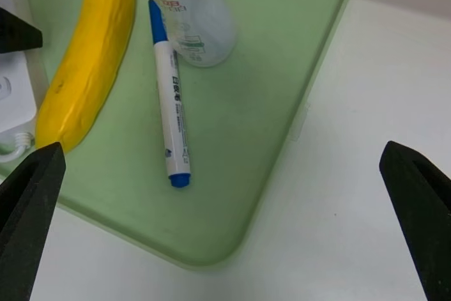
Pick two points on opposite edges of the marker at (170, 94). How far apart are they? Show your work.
Real span ≈ 12.5 cm
Endpoints: (162, 19), (180, 187)
Apparent span = √((180 − 162)² + (187 − 19)²) = 169 px
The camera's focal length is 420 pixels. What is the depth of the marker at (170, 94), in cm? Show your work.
Distance = focal length × real span / apparent span = 420 × 12.5 / 169 = 31.1 cm
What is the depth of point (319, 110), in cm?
28.8
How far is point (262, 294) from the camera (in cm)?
27.6
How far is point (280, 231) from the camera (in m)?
0.280
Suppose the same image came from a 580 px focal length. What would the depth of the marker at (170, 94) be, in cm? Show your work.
Distance = focal length × real span / apparent span = 580 × 12.5 / 169 = 42.9 cm
